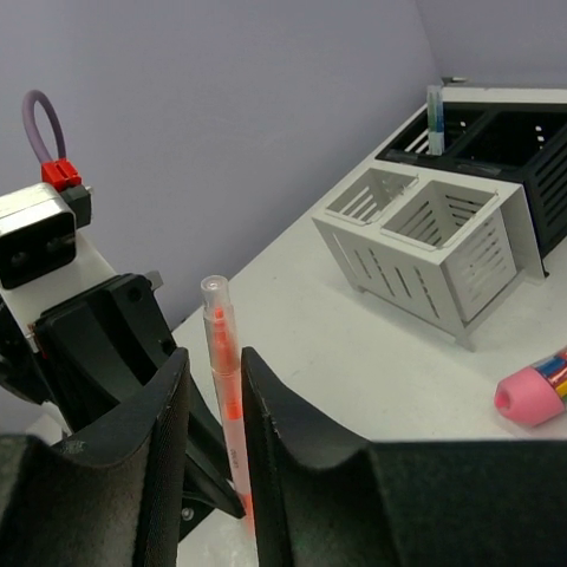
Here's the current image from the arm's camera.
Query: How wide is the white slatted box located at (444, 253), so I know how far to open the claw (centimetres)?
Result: approx. 15.1 centimetres
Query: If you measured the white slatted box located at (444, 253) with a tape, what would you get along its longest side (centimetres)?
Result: approx. 21.3 centimetres
